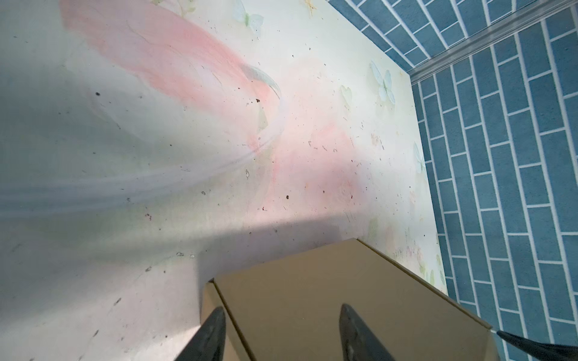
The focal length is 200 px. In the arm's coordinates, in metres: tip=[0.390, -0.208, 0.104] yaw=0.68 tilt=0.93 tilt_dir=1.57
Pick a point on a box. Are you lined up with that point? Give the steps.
Box: at (281, 300)
Spot straight below the gripper: (215, 289)
Gap right in the picture: about 0.039 m
Gap up in the picture: about -0.009 m
Picture right, in the arm's axes = (cos(yaw), sin(yaw)) = (cos(0.68), sin(0.68)) = (0.778, 0.629)
Picture up, in the arm's axes = (-sin(yaw), cos(yaw)) = (-0.629, 0.778)
Move = gap right * picture right + gap up * picture up = 0.039 * (0.778, 0.629) + (-0.009) * (-0.629, 0.778) = (0.036, 0.018) m
New position = tip + move = (0.390, -0.208) + (0.036, 0.018) = (0.426, -0.190) m
Distance to move = sqrt(0.036^2 + 0.018^2) = 0.040 m
Lined up (within 0.02 m)? 0.040 >= 0.02, so no
